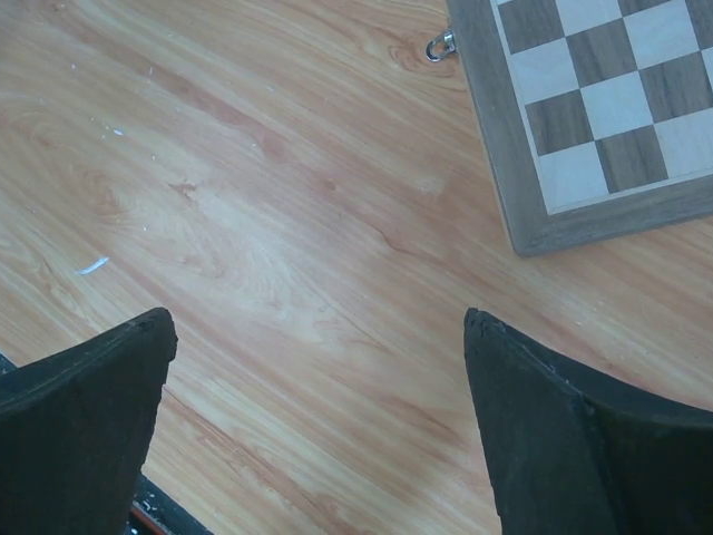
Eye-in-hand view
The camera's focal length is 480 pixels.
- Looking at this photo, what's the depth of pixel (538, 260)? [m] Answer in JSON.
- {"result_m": 0.299}
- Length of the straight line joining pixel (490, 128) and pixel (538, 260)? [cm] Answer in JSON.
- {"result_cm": 8.5}
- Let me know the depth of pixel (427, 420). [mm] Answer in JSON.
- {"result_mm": 313}
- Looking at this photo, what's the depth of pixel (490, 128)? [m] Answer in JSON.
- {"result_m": 0.280}
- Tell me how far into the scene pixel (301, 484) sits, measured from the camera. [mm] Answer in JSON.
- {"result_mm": 331}
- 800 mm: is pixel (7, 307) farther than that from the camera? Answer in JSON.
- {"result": false}
